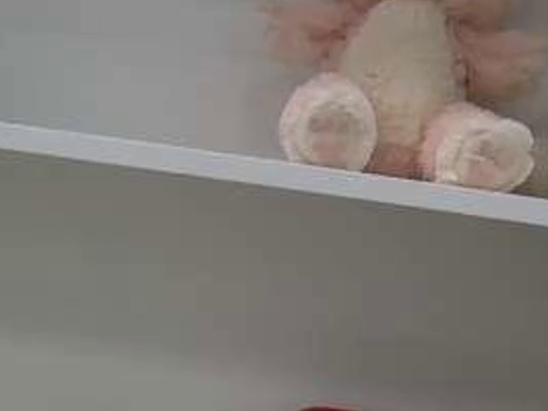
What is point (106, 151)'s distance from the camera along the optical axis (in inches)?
22.92

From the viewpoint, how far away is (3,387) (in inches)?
33.52

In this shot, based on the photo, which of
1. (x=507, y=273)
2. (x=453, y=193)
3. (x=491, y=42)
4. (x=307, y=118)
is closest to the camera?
(x=453, y=193)

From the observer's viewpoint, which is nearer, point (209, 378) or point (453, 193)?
point (453, 193)

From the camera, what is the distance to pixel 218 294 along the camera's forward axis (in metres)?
0.820

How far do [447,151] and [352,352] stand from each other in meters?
0.283

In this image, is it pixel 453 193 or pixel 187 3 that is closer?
pixel 453 193

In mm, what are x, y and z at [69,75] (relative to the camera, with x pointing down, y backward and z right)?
(-127, -838, -200)

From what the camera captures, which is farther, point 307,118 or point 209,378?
point 209,378

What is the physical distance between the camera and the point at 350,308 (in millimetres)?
803

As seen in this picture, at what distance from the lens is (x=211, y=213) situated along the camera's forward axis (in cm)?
82.0

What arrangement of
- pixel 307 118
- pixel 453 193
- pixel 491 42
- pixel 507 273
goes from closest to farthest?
1. pixel 453 193
2. pixel 307 118
3. pixel 491 42
4. pixel 507 273

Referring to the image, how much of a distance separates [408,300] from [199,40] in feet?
1.076

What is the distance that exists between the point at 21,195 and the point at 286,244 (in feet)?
0.892

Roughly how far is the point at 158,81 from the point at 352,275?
27.1 centimetres

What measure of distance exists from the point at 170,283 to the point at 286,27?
0.285m

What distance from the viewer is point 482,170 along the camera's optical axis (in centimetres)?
59.0

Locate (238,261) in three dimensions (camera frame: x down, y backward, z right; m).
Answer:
(0.057, -0.817, -0.034)

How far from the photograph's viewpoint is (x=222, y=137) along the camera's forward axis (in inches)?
32.22

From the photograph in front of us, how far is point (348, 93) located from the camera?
0.587 metres

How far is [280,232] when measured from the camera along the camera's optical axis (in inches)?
31.94

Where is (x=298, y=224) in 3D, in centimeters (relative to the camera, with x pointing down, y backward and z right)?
(2.0, -80.9, 2.6)

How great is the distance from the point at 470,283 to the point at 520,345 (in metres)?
0.081
